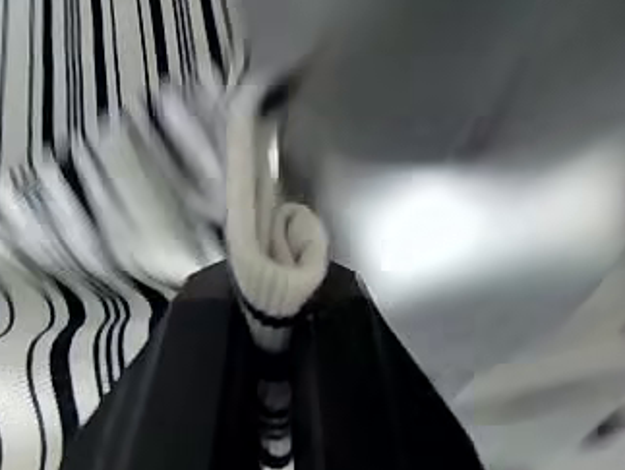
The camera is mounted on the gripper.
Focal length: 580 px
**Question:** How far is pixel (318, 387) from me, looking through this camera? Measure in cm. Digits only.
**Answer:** 6.3

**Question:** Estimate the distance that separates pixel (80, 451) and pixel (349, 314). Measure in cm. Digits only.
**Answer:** 3.3

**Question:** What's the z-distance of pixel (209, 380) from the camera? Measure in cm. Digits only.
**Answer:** 6.3

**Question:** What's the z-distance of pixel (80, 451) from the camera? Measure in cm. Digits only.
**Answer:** 5.9

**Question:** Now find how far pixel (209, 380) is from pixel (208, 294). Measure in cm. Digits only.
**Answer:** 1.2

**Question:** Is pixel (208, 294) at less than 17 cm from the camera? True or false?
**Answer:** true

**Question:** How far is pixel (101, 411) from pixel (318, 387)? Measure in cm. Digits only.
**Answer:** 2.3

